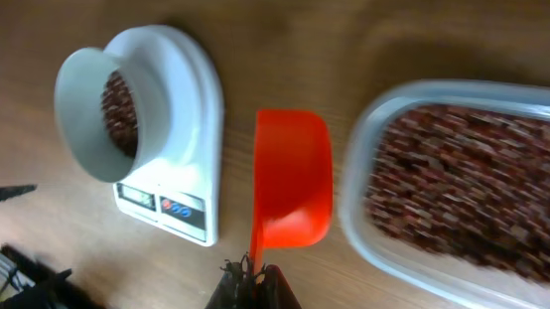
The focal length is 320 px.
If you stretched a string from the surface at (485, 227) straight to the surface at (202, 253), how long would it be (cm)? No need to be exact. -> Approx. 29 cm.
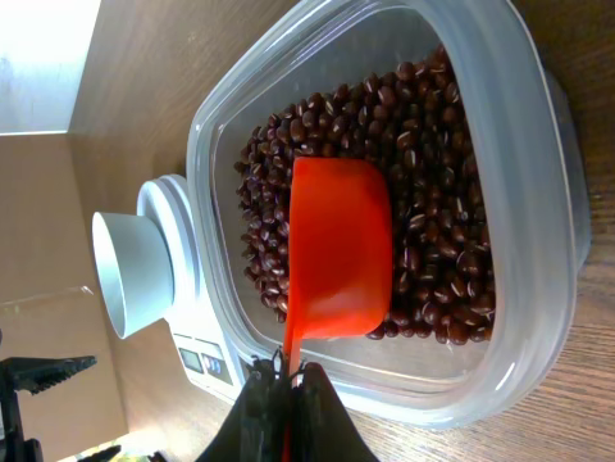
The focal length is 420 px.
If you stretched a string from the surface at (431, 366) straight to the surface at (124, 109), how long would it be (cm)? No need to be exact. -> Approx. 58 cm.
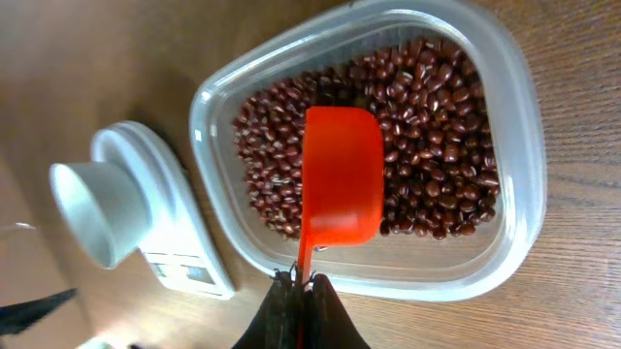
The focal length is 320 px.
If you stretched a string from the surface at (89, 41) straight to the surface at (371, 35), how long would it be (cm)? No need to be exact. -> Approx. 40 cm.
